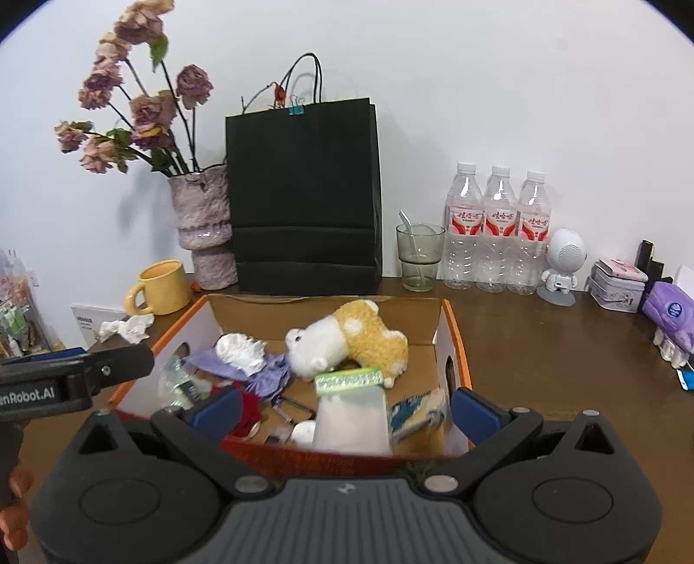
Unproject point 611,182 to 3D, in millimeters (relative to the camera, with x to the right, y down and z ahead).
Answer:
(512, -251, 430)

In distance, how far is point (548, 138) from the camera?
433 mm

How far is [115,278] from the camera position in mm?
830

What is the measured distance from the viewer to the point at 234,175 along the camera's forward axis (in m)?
0.489

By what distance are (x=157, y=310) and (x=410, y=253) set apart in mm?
475

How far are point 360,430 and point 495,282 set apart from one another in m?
0.424

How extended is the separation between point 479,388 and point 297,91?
575 mm

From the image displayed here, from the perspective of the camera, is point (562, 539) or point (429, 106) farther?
point (429, 106)

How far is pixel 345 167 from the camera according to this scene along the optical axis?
44.6cm

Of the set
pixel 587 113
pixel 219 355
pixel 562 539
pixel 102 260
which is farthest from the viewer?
pixel 102 260

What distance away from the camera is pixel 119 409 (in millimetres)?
244

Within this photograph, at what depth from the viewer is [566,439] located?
0.209 ft

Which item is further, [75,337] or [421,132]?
[75,337]

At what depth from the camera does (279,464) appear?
0.737 ft

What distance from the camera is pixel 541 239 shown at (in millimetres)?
482

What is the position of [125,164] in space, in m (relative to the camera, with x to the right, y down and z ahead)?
(-0.407, -0.270, 0.442)

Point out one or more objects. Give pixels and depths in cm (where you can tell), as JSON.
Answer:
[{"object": "purple cloth", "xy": [260, 369], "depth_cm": 35.0}, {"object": "plush", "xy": [347, 339], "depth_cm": 36.0}, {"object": "black bag", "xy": [304, 195], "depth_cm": 48.5}, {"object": "green packet", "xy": [347, 375], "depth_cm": 30.9}, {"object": "snack wrapper", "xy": [417, 412], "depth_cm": 28.0}, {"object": "clear tub", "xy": [351, 421]}]

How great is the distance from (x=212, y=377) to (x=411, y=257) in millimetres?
369
